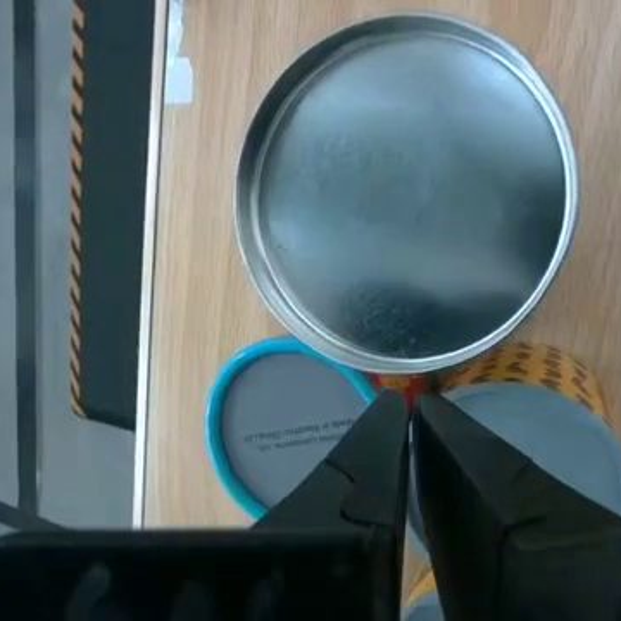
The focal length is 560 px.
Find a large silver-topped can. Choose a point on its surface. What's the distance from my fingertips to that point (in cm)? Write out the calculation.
Where the fingertips would meet: pixel (410, 413), depth ≈ 11.0 cm
Large silver-topped can: pixel (404, 216), depth ≈ 11.6 cm
Forward = object depth − fingertip depth = 11.6 − 11.0 = 0.6 cm
Right of the fingertips ≈ -0.1 cm
Down from the fingertips ≈ -4.0 cm
Total distance = √(forward² + right² + down²) = √(0.6² + (-0.1)² + (-4.0)²) = 4.0 cm
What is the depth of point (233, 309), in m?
0.236
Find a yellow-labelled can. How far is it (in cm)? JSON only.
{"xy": [535, 371], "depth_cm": 16.0}
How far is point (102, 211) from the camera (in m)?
1.311
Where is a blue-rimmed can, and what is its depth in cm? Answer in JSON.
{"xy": [282, 418], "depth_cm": 17.3}
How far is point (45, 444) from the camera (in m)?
1.488
